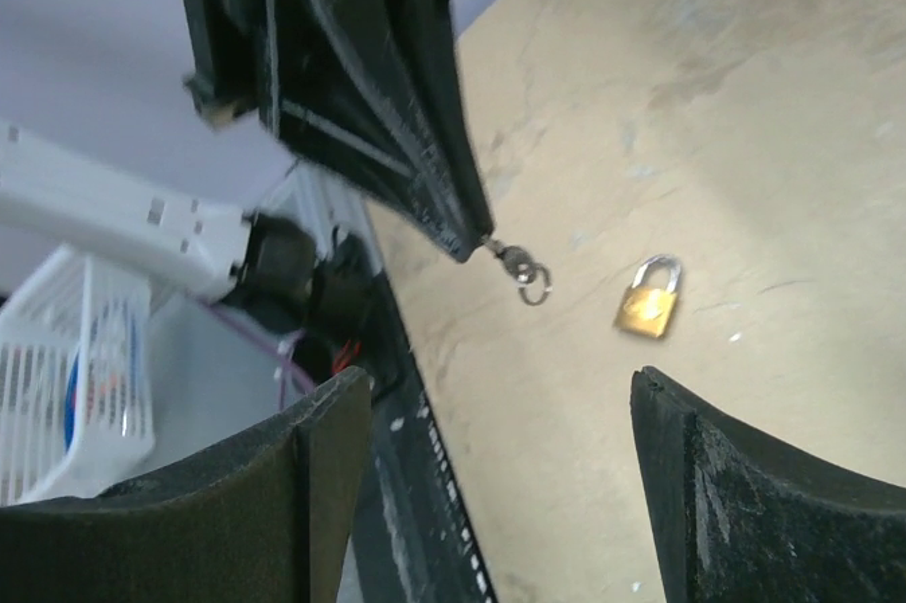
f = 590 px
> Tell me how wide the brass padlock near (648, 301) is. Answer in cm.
3.3
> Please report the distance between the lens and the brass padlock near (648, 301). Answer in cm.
40.0
